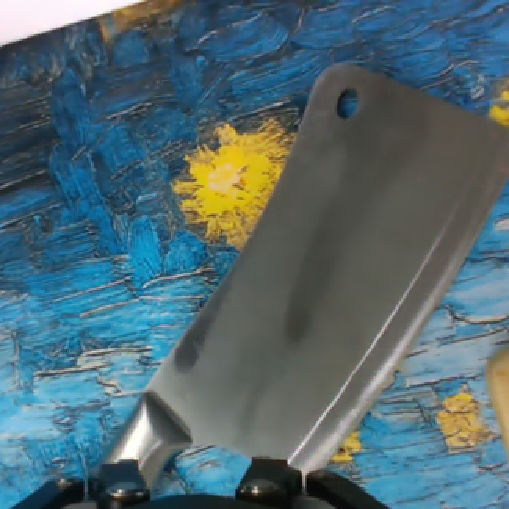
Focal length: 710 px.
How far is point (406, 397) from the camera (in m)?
0.295
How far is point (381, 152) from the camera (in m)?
0.287
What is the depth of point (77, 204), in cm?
29.9
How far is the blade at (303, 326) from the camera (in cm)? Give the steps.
Physical span ≈ 16.5 cm
Opposite edges: (235, 450), (430, 98)
Span in the image = √((430 - 235)² + (450 - 98)²) = 402 px
Depth = focal length · physical span / span in the image = 710 · 16.5 / 402 = 29.1 cm
